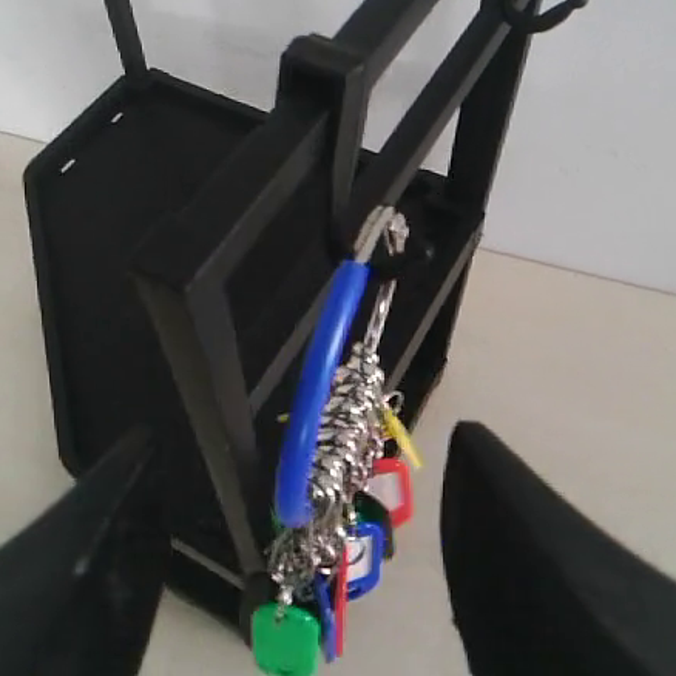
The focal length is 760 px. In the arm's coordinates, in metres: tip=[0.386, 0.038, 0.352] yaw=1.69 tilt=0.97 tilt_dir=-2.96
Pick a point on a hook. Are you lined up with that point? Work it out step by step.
Hook: pixel (346, 198)
Going straight down, the gripper lands at: (342, 644)
Error right in the picture ≈ 0.006 m
Error up in the picture ≈ 0.076 m
Picture right, in the arm's axes = (cos(yaw), sin(yaw)) = (cos(1.69), sin(1.69)) = (-0.119, 0.993)
Picture up, in the arm's axes = (-sin(yaw), cos(yaw)) = (-0.993, -0.119)
Move = error right · picture right + error up · picture up = 0.006 · (-0.119, 0.993) + 0.076 · (-0.993, -0.119) = (-0.076, -0.003) m
Goal = tip + move = (0.386, 0.038) + (-0.076, -0.003) = (0.310, 0.035) m
Length of the move = √((-0.076)² + (-0.003)²) = 0.076 m
Lined up (within 0.02 m)? 0.076 ≥ 0.02, so no
